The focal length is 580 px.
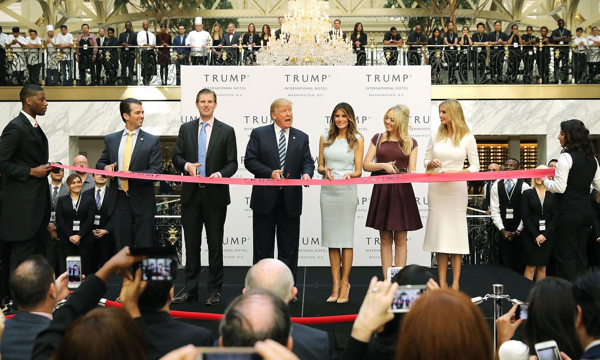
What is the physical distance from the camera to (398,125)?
17.4ft

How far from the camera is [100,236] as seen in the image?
6.55 meters

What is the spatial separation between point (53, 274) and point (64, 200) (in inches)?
161

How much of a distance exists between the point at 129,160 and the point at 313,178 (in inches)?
104

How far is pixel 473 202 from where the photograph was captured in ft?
45.8

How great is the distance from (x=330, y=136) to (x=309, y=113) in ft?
5.86

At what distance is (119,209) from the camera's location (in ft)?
16.8

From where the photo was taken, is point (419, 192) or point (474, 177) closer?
point (474, 177)

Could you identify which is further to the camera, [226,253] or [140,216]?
[226,253]

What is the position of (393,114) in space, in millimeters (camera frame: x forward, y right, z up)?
(5301, 859, 595)

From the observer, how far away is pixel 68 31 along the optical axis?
20281 millimetres

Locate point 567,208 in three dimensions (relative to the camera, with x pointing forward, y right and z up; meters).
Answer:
(5.31, 2.45, -0.26)

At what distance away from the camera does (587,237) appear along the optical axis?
18.0 ft

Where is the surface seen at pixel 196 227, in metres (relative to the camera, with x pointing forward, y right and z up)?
(5.23, -0.94, -0.43)

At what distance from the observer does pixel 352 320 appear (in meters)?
4.30

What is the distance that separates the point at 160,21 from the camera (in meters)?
20.1

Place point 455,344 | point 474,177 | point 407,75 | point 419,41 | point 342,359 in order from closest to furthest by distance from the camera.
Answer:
point 455,344, point 342,359, point 474,177, point 407,75, point 419,41

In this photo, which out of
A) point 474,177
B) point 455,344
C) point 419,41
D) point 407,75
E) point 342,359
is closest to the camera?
point 455,344

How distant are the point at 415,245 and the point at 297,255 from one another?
7.09ft

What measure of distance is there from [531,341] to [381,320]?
76 cm

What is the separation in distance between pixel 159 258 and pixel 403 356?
1.03 meters

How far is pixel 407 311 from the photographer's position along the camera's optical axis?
1882mm

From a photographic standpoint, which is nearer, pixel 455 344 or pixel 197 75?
pixel 455 344
